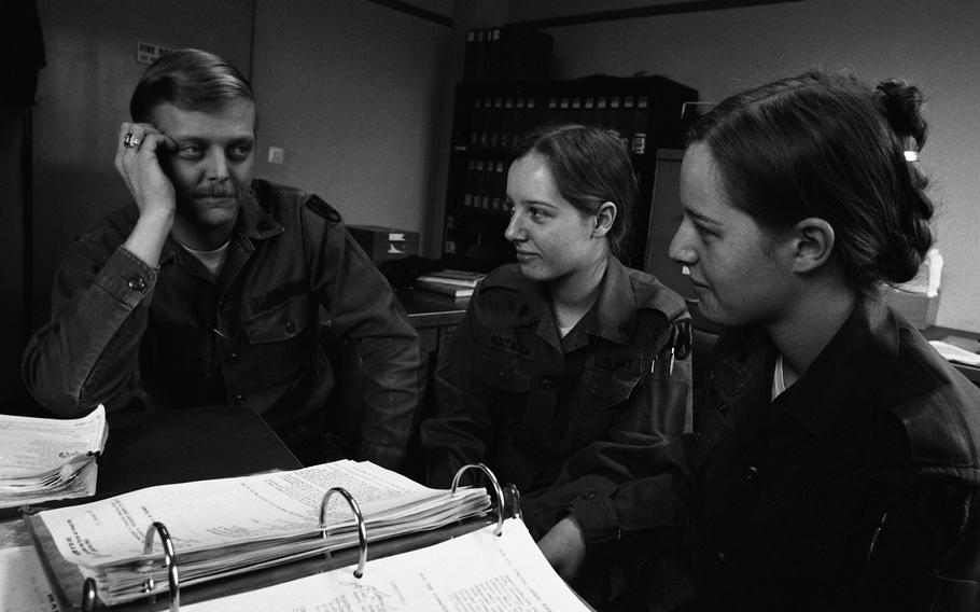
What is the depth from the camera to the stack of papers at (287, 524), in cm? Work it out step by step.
Edge pixels: (54, 588), (485, 489)
True size parallel to the image plane ~ 37.0 cm
Size in the image = sqrt((485 - 54)**2 + (588 - 489)**2) = 442 px
Focal length ~ 670 px
Distance = focal length * true size / size in the image = 670 * 37.0 / 442 = 56.1 cm
